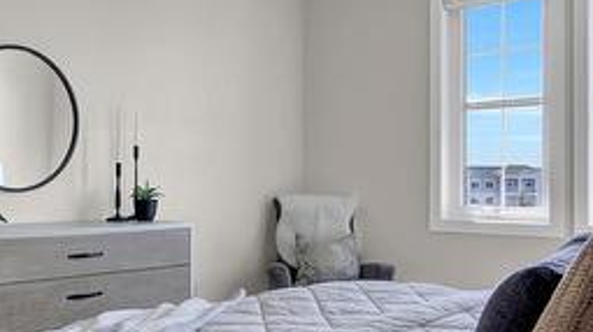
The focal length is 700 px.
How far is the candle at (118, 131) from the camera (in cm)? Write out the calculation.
Edge pixels: (118, 107), (118, 162)
Actual size: about 30.1 cm
Size in the image = 162 - 107 = 55 px
Distance from the camera = focal length * actual size / size in the image = 700 * 30.1 / 55 = 383.1 cm
